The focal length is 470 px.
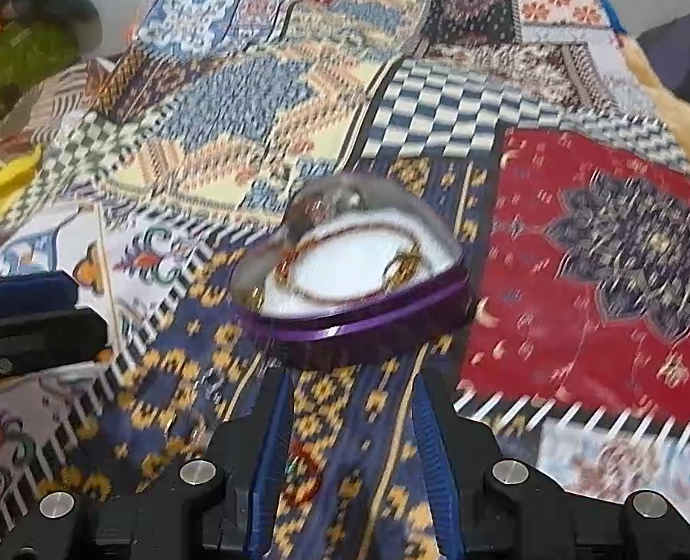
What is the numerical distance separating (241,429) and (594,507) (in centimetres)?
7.1

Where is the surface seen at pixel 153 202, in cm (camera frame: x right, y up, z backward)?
(-12.5, 5.0, -28.7)

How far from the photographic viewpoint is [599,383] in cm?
15.9

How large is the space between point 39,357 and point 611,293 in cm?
22.4

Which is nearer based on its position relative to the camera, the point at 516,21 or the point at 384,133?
the point at 384,133

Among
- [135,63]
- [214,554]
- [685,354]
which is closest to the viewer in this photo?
[214,554]

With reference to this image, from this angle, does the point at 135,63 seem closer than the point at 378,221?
No

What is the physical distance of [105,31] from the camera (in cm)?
144.8

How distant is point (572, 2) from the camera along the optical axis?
524 mm

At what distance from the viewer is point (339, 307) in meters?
0.177

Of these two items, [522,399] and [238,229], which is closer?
[522,399]

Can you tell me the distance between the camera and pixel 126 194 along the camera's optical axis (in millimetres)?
299

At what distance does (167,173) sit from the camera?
1.005 ft

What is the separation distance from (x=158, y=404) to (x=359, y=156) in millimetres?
194

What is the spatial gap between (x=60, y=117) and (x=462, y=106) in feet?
3.120

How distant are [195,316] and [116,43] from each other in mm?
1761

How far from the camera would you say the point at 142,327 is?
0.751 ft

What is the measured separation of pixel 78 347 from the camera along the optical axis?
0.133 meters

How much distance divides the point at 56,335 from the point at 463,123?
272 mm

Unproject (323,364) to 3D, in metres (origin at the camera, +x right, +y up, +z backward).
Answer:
(-0.009, -0.034, -0.191)

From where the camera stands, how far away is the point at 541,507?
68 mm

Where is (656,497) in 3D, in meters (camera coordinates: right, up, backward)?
(0.056, -0.039, -0.064)

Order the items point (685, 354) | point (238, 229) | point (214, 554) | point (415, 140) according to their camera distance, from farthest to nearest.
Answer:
point (415, 140), point (238, 229), point (685, 354), point (214, 554)
